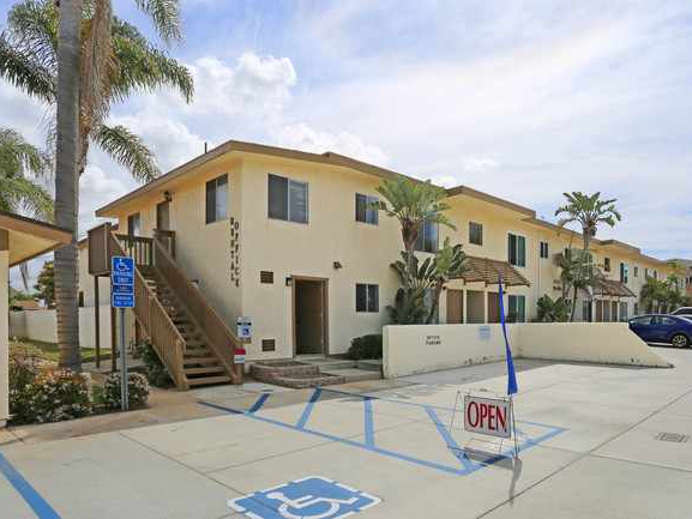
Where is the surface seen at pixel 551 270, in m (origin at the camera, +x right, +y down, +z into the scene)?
(11.22, 0.59, 27.58)

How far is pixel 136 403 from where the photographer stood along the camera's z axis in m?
9.43

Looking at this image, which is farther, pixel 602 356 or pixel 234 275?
pixel 602 356

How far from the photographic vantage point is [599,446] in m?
6.77

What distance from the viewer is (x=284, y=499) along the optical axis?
4.90 metres

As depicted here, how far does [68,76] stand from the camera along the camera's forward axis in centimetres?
1148

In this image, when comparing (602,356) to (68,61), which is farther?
(602,356)

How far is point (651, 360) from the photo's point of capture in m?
15.6

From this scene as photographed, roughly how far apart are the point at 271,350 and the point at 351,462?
8.00m

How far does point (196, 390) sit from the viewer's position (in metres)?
11.3

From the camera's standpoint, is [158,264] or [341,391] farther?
[158,264]

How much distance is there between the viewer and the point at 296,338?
52.5ft

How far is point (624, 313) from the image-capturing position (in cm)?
3685

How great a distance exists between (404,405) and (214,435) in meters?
3.87

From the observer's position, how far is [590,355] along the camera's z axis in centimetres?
1723

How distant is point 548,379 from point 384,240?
6848mm

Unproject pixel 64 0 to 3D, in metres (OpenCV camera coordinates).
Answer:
(-6.44, -5.91, 11.51)

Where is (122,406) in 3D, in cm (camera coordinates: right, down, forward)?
(-402, 266, 909)

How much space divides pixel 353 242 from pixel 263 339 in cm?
438

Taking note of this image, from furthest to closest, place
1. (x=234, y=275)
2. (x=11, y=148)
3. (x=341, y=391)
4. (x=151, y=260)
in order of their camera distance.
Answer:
(x=11, y=148)
(x=151, y=260)
(x=234, y=275)
(x=341, y=391)

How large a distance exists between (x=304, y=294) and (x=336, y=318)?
1.39 m

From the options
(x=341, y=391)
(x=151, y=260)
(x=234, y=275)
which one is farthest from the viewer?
(x=151, y=260)

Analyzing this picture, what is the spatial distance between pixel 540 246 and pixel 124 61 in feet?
70.5
